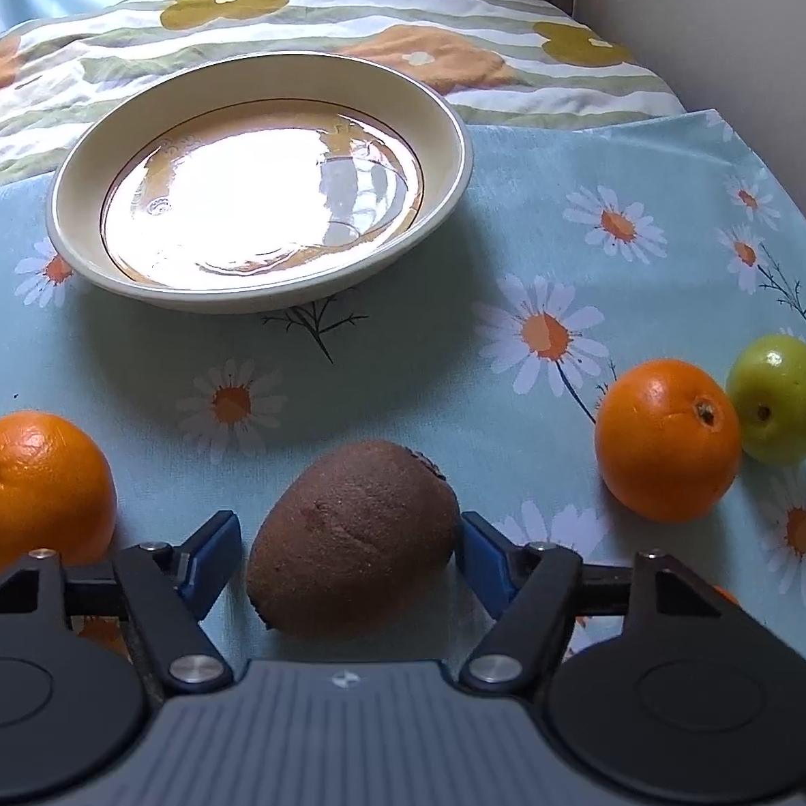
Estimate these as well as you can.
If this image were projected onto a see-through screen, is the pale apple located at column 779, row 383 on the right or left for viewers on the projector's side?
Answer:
right
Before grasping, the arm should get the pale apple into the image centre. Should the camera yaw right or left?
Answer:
right
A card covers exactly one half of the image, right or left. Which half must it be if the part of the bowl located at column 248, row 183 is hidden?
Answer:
left
